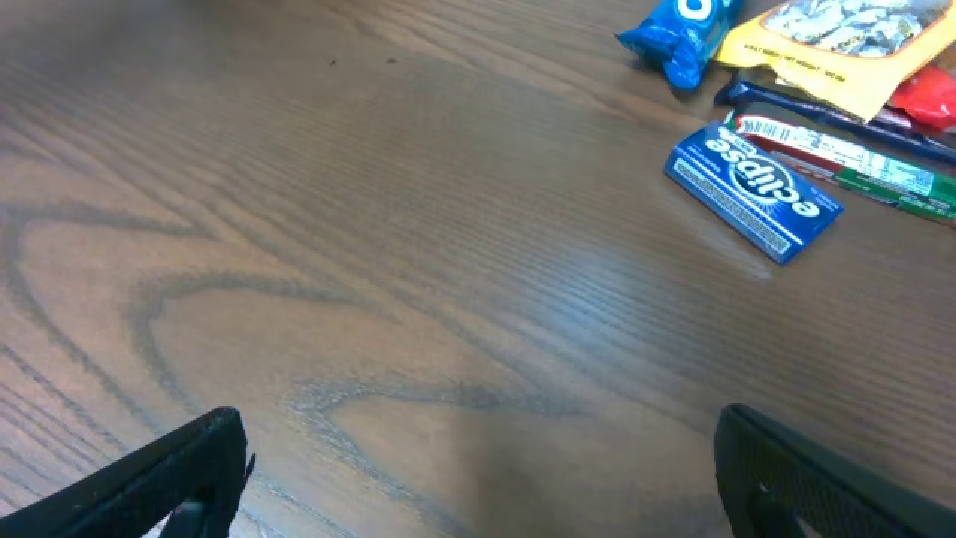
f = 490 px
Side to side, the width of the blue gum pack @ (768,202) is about 37 millimeters.
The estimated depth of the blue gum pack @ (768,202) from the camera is 228 millimeters.
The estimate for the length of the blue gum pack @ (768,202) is 75 millimeters.
